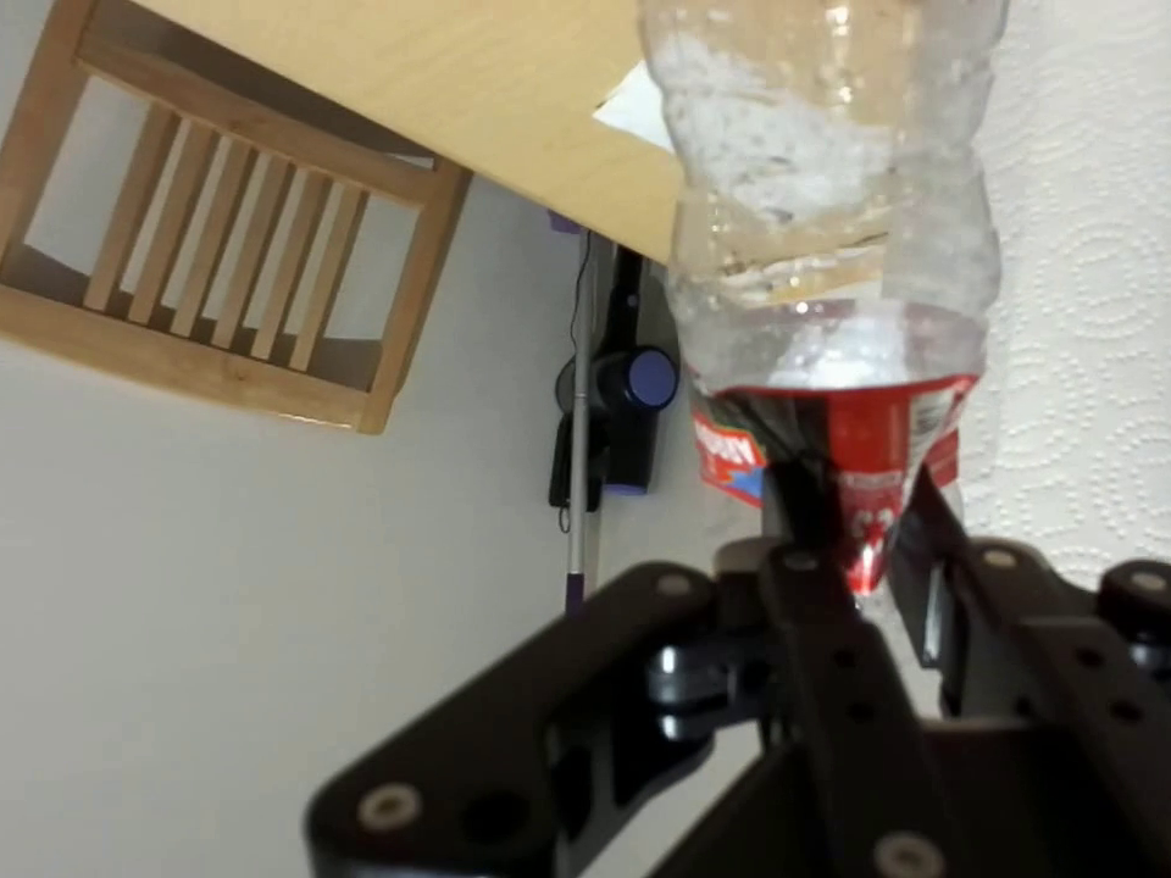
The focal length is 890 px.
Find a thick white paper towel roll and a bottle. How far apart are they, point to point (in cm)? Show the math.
Thick white paper towel roll: at (1086, 428), depth ≈ 30.5 cm
Bottle: at (831, 284), depth ≈ 14.9 cm
Gap in the image plane ≈ 11.3 cm
Depth gap = 30.5 - 14.9 = 15.6 cm
Straight-line distance = sqrt(gap in the image plane^2 + depth gap^2) = sqrt(11.3^2 + 15.6^2) = 19.3 cm
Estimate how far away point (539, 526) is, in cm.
136.1
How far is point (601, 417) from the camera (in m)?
1.327
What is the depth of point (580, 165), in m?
0.609
